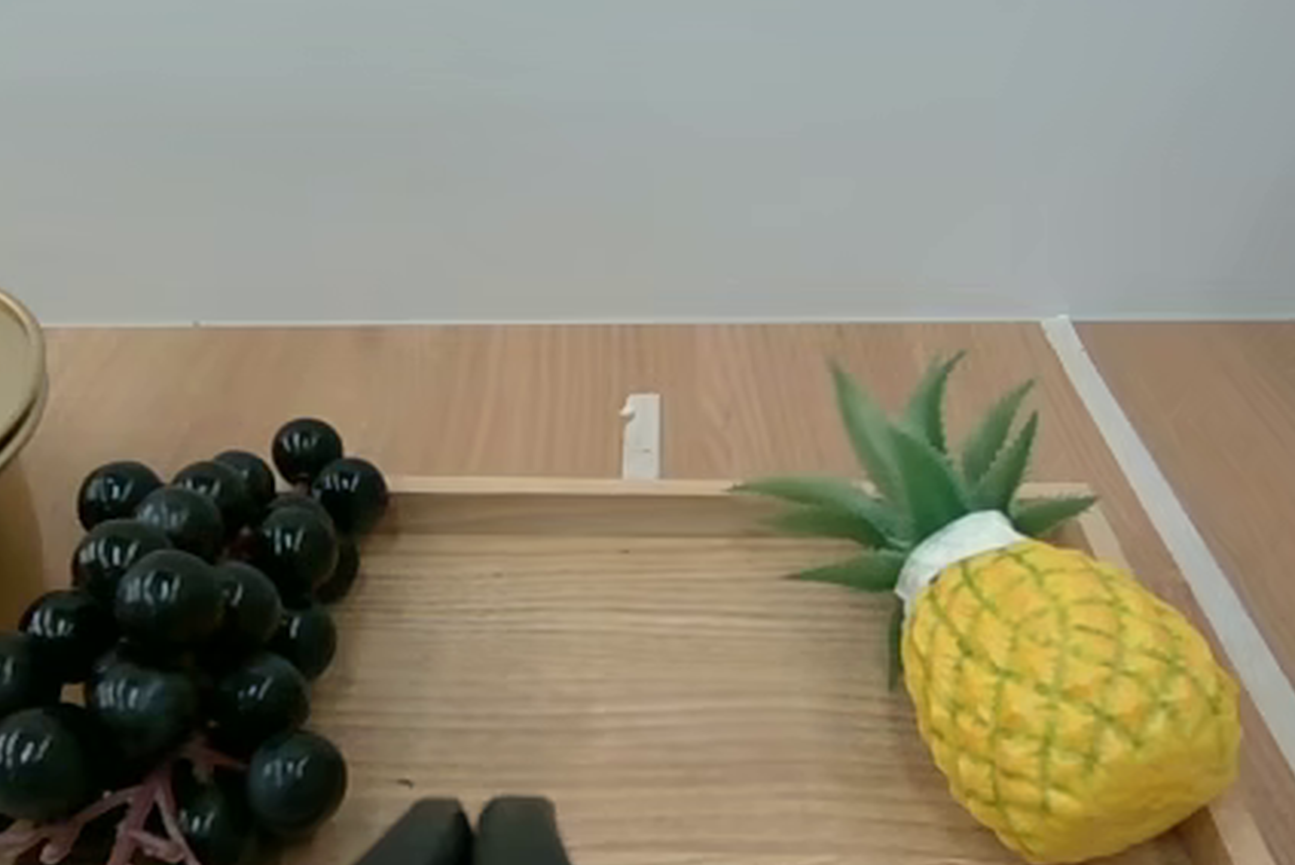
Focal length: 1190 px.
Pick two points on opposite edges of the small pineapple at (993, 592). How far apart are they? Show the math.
Actual span ≈ 13.2 cm
Edges: (843, 374), (1159, 832)
Span in pixels = sqrt((1159 - 843)^2 + (832 - 374)^2) = 556 px
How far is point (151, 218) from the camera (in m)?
0.466
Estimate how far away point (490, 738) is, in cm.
28.6
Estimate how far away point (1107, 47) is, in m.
0.414
